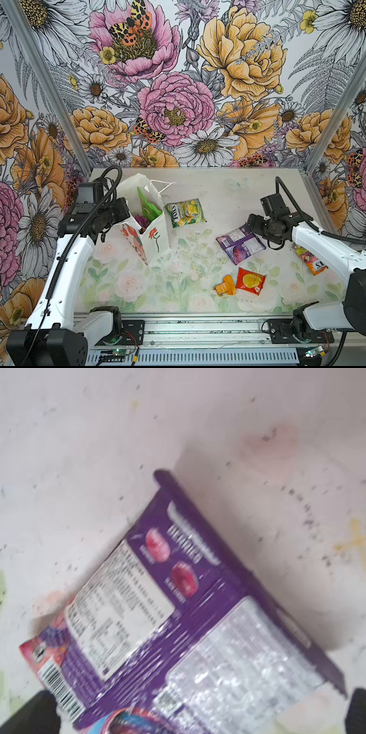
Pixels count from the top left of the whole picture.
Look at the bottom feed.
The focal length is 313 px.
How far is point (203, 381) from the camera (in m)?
0.18
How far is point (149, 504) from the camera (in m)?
0.18
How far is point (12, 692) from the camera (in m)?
0.23
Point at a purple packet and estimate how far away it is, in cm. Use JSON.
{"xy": [174, 620], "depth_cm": 17.0}
